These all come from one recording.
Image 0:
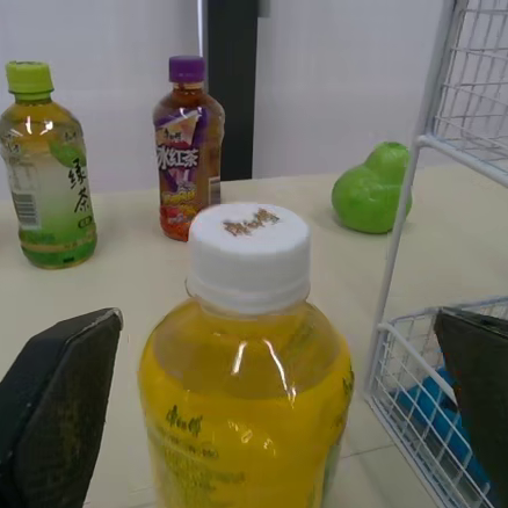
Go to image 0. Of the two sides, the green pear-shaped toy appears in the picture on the right.
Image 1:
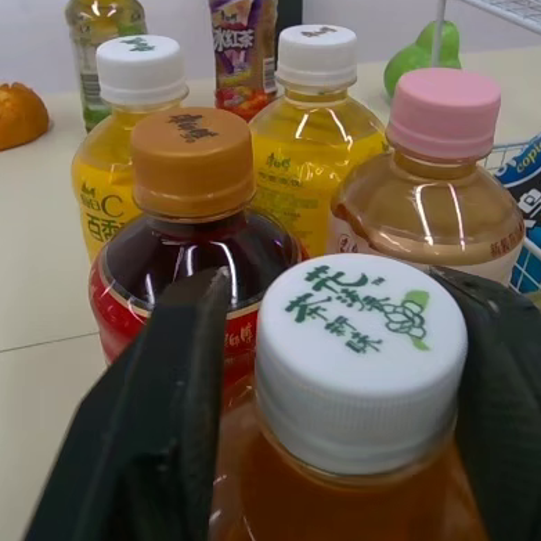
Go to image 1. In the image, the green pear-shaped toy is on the right.
